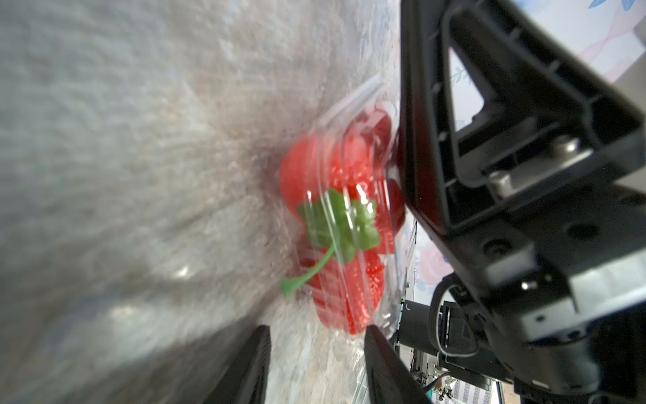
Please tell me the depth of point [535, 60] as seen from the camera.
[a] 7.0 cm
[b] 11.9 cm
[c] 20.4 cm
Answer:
a
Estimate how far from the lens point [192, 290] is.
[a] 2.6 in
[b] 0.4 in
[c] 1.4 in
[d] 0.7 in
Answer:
a
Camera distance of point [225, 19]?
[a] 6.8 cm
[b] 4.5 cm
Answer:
a
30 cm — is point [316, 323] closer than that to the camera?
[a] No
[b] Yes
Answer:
b
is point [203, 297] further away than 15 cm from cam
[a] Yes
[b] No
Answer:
b
